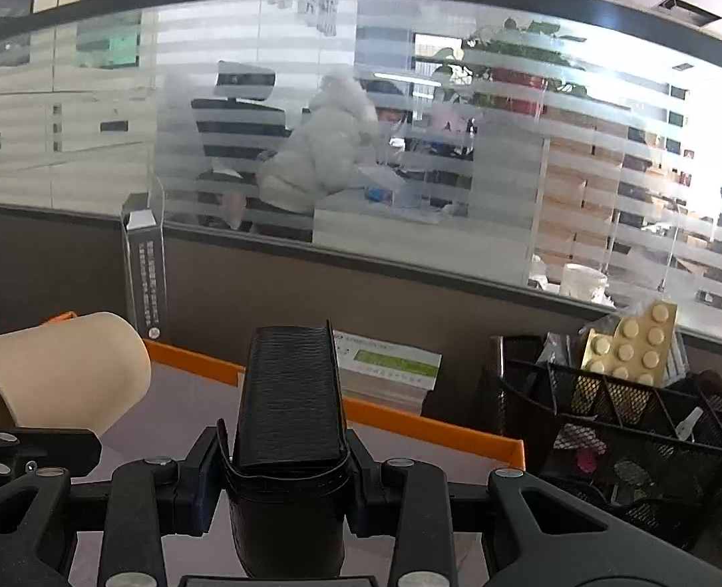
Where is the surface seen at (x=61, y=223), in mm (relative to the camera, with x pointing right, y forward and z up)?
(-296, 429, 75)

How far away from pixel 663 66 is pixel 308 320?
0.337 m

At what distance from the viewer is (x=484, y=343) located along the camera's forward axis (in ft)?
1.180

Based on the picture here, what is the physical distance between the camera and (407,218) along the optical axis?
358 mm

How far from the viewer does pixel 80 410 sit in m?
0.176

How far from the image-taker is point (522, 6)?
0.288 metres

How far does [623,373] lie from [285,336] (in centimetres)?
27.4

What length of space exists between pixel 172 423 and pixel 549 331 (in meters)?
0.264

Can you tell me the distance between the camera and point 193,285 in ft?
1.344

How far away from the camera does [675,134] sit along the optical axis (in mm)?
286

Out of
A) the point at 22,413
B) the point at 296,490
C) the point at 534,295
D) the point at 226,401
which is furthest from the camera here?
the point at 534,295

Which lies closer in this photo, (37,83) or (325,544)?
(325,544)

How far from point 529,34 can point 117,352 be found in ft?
1.050

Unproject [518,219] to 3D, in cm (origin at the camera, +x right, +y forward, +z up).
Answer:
(11.2, 33.7, 5.2)

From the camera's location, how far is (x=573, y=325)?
339 mm

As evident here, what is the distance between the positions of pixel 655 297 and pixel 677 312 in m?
0.021

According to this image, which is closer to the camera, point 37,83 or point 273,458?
point 273,458

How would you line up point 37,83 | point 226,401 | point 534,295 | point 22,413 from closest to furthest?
point 22,413 → point 226,401 → point 534,295 → point 37,83

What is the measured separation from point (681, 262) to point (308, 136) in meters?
0.294

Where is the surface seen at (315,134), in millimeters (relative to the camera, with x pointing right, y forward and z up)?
(-31, 355, 118)

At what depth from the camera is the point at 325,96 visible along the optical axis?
0.343m

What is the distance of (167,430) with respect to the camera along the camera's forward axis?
27.4 cm

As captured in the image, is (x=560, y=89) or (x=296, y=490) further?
(x=560, y=89)
